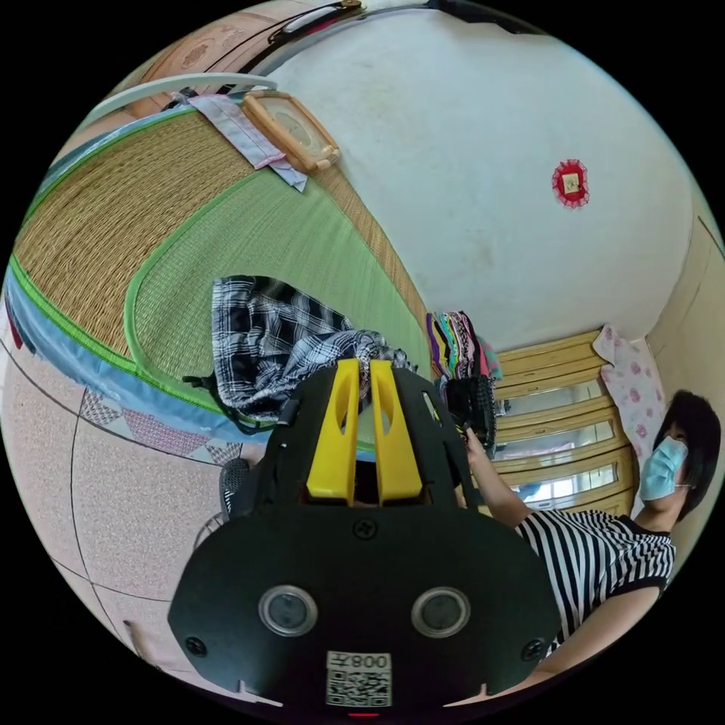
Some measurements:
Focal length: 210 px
Input: Need depth of the point at (x=217, y=504) from the camera.
A: 56.3cm B: 512.2cm C: 245.3cm D: 117.5cm
Output: A
Input: Tell me the distance from the camera to the point at (x=532, y=325).
A: 20.7cm B: 136.4cm C: 38.8cm D: 72.7cm
Output: B
Input: what is distance of the point at (x=218, y=507) to the camera
A: 15.1cm B: 29.2cm C: 56.3cm D: 7.8cm
Output: C
Input: Let me know the depth of the point at (x=343, y=286).
A: 54.2cm B: 34.4cm
Output: A
Input: Need depth of the point at (x=215, y=217) from the camera.
A: 16.3cm B: 24.0cm C: 11.1cm D: 7.5cm
Output: B
Input: When you look at this photo, can you tell me which of the two, the point at (x=459, y=396) or the point at (x=309, y=470), is positioned farther away from the camera that took it?
A: the point at (x=309, y=470) B: the point at (x=459, y=396)
Output: B
